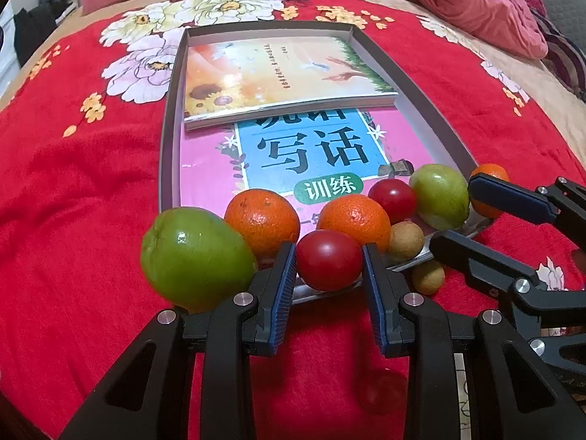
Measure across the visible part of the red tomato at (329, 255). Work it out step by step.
True span ≈ 2.8 cm
Endpoints: (329, 229), (329, 291)
Span in pixels = 291 − 229 = 62 px
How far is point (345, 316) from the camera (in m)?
0.14
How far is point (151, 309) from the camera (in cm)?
10.9
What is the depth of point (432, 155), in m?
0.23
